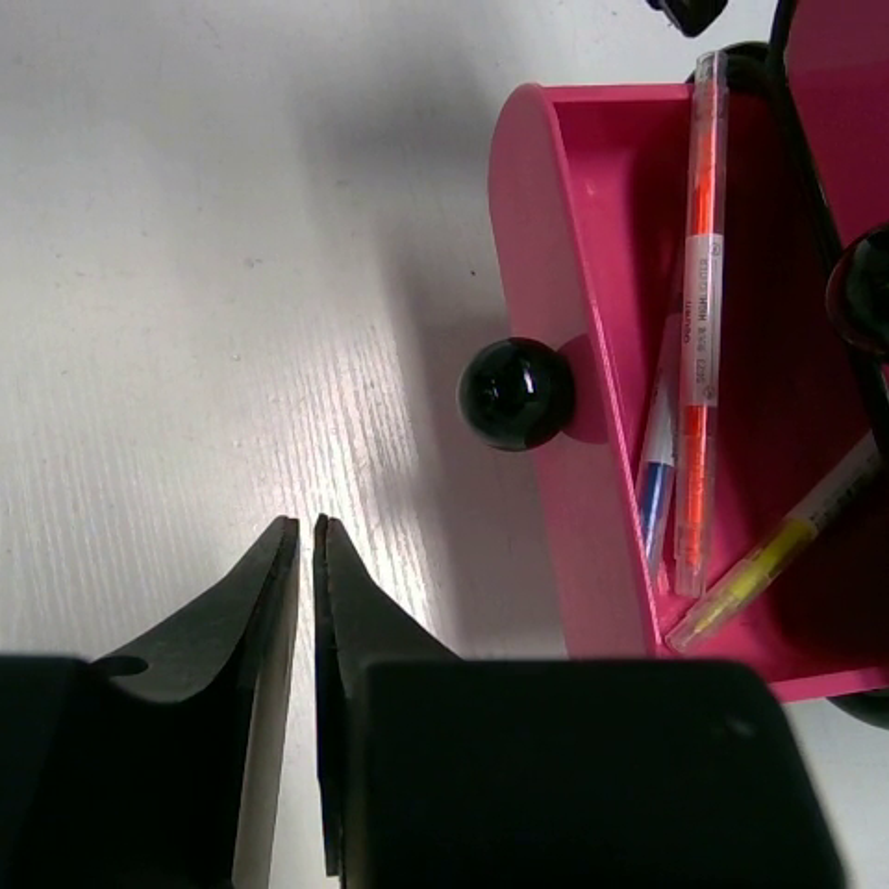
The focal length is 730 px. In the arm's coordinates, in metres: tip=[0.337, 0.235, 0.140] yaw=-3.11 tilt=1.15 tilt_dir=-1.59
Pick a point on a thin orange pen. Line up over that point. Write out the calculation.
Thin orange pen: pixel (710, 102)
Going straight down, the gripper lands at: (278, 584)
Error right in the image ≈ 0.111 m
Error up in the image ≈ 0.126 m
Image right, in the arm's axes = (cos(yaw), sin(yaw)) = (cos(-3.11), sin(-3.11)) = (-1.000, -0.032)
Image up, in the arm's axes = (-sin(yaw), cos(yaw)) = (0.032, -1.000)
Move = error right * image right + error up * image up = 0.111 * (-1.000, -0.032) + 0.126 * (0.032, -1.000) = (-0.107, -0.130) m
New position = tip + move = (0.337, 0.235) + (-0.107, -0.130) = (0.230, 0.105) m
Distance to move = sqrt((-0.107)^2 + (-0.130)^2) = 0.168 m
Lined up before moving (within 0.02 m)? 0.168 >= 0.02, so no
